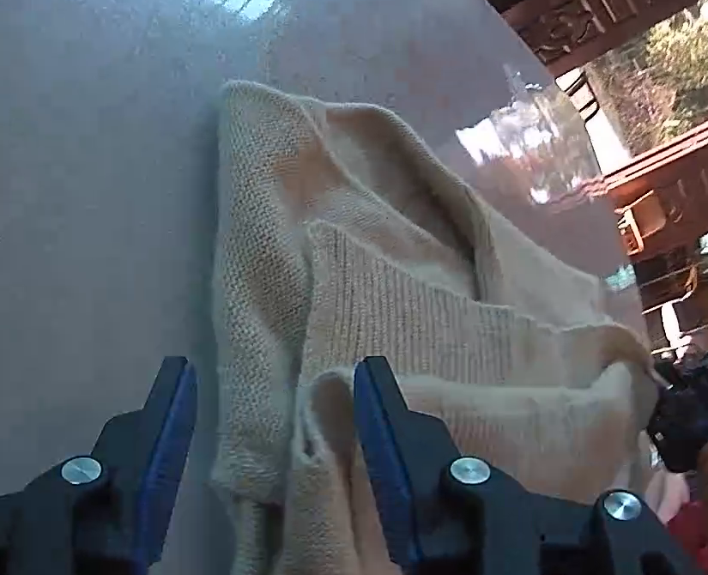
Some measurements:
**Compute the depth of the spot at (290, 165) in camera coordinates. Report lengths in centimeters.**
approx. 24.2 centimeters

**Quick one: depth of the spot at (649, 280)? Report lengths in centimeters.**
approx. 488.7 centimeters

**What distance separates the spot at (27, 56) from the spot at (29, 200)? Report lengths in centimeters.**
approx. 6.7 centimeters

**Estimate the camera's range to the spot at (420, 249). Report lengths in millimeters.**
approx. 311 millimeters

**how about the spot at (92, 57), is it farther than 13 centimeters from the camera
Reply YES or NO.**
YES

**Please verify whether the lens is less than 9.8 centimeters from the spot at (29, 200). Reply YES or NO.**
NO

